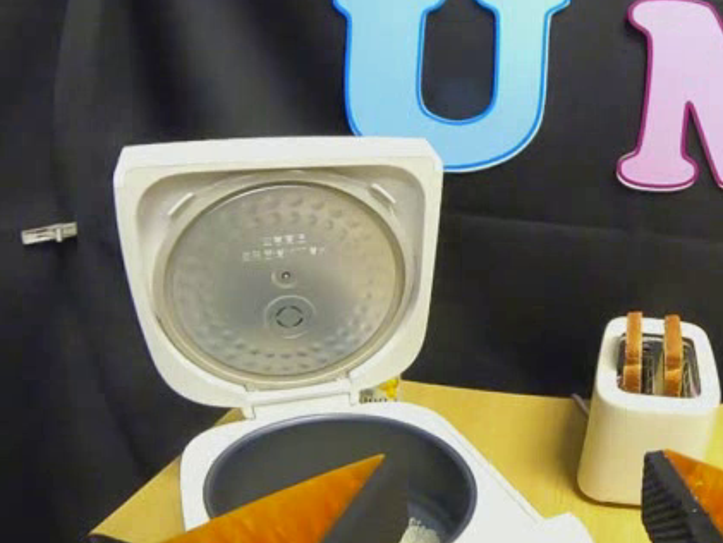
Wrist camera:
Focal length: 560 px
At what distance from the camera does the spot at x=447, y=279 appear in cm? -> 76.5 centimetres
closest to cam between the spot at x=397, y=200 and the spot at x=625, y=19? -> the spot at x=397, y=200
How far from the camera would you say the spot at x=280, y=248 is in cm? -> 41.2 centimetres
what is distance between the spot at x=625, y=19 and the spot at x=447, y=279
Use cm. -> 47.9 centimetres
Which is closer to the camera if you compare the spot at x=179, y=31 and the spot at x=411, y=210? -> the spot at x=411, y=210
